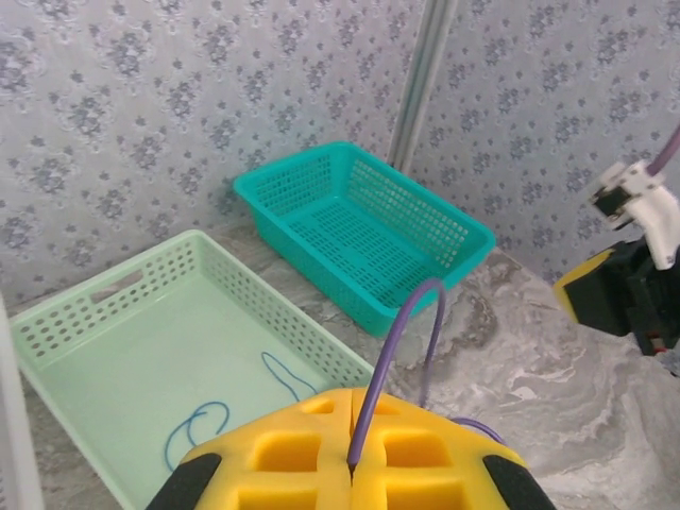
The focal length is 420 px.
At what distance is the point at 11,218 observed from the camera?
498 mm

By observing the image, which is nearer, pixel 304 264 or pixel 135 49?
pixel 135 49

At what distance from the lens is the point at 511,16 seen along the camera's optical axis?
67.9cm

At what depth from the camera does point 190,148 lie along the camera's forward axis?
606 mm

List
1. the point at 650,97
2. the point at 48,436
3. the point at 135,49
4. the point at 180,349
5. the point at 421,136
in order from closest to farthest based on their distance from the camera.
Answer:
1. the point at 48,436
2. the point at 135,49
3. the point at 180,349
4. the point at 650,97
5. the point at 421,136

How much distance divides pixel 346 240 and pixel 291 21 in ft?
1.15

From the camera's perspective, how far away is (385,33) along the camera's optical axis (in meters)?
0.73

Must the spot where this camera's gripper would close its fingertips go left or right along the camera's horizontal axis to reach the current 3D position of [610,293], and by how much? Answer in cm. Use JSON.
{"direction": "right", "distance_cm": 20.3}

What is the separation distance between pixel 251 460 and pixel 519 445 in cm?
54.7

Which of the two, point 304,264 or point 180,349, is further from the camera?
point 304,264

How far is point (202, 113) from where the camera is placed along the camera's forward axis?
58.5cm

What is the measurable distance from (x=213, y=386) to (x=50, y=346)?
195 millimetres

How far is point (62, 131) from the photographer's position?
0.48m

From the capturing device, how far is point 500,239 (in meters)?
0.86

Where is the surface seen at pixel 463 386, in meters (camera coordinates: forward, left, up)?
(0.564, -0.161, -0.177)

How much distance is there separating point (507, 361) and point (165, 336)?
1.570 ft

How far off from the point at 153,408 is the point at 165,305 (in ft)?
0.50

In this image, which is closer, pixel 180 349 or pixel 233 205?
pixel 180 349

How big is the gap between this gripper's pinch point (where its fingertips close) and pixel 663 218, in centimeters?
29.0

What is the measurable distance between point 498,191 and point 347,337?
44.8 cm

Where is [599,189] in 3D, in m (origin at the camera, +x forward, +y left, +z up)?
(0.296, -0.183, 0.047)

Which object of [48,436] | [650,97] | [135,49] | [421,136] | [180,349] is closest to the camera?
[48,436]

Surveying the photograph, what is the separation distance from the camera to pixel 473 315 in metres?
0.66

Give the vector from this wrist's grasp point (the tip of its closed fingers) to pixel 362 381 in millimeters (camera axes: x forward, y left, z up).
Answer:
(390, -19, -111)

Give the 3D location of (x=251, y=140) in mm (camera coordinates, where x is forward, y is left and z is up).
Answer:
(672, 151, 185)

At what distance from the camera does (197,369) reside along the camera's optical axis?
520mm

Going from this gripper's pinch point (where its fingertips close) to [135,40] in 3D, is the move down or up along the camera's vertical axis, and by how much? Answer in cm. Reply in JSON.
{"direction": "up", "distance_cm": 28.2}
